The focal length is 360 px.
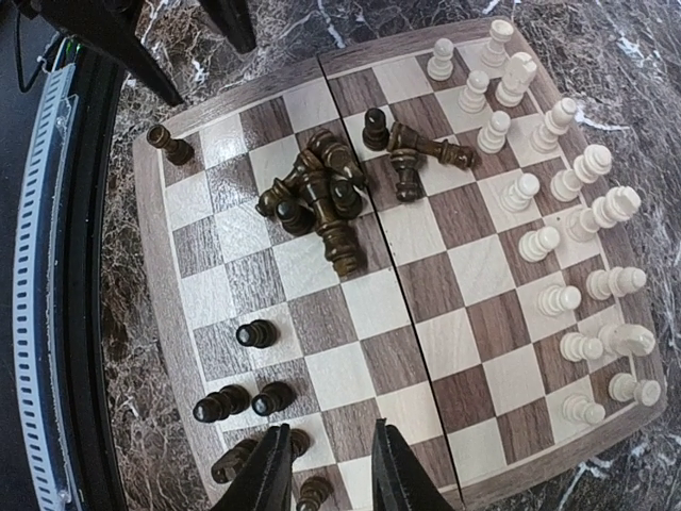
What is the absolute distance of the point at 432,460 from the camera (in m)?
0.165

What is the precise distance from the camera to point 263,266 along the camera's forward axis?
0.196m

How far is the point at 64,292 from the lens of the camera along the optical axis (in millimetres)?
245

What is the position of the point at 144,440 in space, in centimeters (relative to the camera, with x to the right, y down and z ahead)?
(-13.3, 13.1, 21.5)

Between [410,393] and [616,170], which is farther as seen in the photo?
[616,170]

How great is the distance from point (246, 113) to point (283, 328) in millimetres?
133

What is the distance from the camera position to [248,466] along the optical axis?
0.071 metres

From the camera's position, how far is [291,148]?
0.205 m

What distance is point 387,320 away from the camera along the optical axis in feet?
0.593

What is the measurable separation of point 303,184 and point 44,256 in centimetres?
24.9

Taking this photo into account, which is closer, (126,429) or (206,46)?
(126,429)

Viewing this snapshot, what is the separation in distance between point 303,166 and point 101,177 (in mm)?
191

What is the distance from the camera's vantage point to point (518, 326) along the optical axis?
17.0 centimetres

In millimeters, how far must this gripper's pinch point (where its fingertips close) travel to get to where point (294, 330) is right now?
97

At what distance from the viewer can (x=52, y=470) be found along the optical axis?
0.717 ft

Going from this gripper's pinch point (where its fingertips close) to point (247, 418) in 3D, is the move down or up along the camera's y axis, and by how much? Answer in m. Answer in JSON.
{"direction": "down", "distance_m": 0.037}

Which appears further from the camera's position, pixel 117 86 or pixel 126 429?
pixel 117 86

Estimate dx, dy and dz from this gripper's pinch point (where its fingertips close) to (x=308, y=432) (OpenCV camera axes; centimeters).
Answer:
(-1.2, 4.1, 8.4)

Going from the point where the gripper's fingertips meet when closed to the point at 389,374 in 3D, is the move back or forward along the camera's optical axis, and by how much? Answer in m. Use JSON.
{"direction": "forward", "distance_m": 0.083}

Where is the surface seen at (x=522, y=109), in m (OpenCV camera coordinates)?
(0.117, -0.090, 0.189)

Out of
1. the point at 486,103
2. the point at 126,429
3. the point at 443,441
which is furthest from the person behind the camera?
the point at 126,429

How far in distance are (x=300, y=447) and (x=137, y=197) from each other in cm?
18.4

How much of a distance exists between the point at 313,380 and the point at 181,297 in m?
0.090

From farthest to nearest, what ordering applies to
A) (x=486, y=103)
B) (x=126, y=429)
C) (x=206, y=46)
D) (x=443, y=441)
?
(x=206, y=46), (x=126, y=429), (x=486, y=103), (x=443, y=441)

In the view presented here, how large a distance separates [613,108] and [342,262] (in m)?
0.241

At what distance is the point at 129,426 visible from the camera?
0.716 feet

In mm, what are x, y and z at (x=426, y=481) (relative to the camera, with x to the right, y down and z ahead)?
(20, 47, 65)
